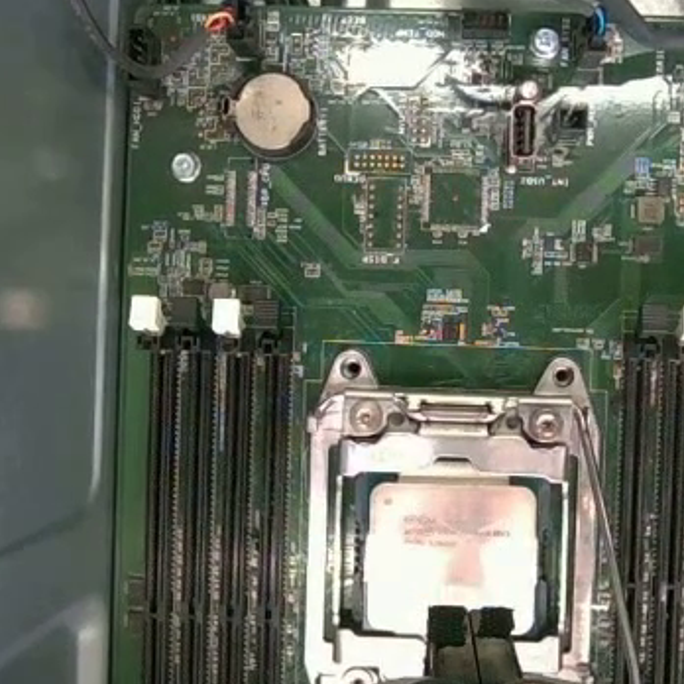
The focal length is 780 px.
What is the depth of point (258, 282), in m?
0.208
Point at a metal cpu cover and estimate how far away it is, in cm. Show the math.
Pixel: (453, 498)
Endpoints: (309, 530), (596, 536)
Size in pixels = sqrt((596 - 309)^2 + (536 - 530)^2) = 287 px
Actual size ≈ 7.5 cm
Distance from the camera = focal length * actual size / size in pixels = 780 * 7.5 / 287 = 20.4 cm
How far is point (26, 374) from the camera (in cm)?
16.8
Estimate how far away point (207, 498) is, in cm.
20.6
